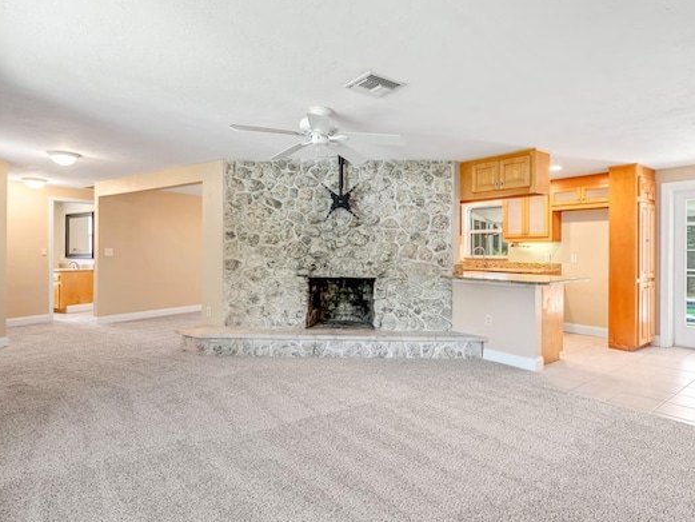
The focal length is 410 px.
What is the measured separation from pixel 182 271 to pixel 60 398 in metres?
4.97

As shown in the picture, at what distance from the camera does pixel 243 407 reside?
11.1 ft

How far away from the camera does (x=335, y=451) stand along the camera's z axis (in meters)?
2.61

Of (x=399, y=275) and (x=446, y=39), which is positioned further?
(x=399, y=275)

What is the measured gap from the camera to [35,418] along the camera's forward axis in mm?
3274

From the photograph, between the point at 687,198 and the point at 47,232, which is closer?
the point at 687,198

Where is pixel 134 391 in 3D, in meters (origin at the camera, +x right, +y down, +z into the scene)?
(-1.88, 1.16, 3.83)

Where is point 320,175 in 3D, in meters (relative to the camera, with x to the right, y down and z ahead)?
(-0.33, -1.10, 5.31)

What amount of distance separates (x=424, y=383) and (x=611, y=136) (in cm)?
297

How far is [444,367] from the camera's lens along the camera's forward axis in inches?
174

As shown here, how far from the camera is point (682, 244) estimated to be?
5.11 m

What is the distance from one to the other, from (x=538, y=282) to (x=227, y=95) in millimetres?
3318

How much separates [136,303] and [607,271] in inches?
310

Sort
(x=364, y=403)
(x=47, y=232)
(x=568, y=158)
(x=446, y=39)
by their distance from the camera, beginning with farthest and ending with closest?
(x=47, y=232) → (x=568, y=158) → (x=364, y=403) → (x=446, y=39)

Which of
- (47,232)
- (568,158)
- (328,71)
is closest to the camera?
(328,71)

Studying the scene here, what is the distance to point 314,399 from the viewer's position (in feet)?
11.6

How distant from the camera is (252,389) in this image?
3.85 m

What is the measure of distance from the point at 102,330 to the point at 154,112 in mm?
4561

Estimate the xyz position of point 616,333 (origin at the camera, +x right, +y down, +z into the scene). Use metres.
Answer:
(3.48, 0.93, 5.06)

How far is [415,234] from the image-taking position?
5.12m

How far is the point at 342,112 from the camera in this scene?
128 inches

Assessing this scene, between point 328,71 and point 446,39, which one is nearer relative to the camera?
point 446,39

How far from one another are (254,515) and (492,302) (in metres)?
3.47
